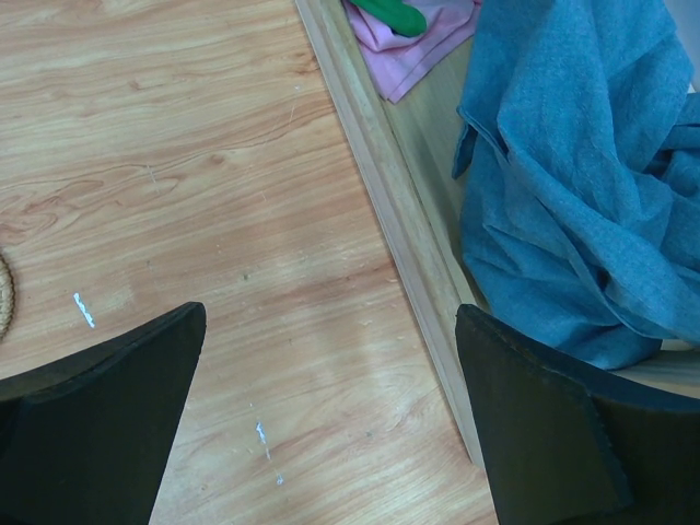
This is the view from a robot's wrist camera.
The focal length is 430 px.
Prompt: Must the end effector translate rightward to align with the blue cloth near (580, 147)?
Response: yes

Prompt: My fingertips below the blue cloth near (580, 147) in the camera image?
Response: yes

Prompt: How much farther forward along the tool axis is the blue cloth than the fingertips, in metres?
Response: 0.084 meters

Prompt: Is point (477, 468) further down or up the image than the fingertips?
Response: down

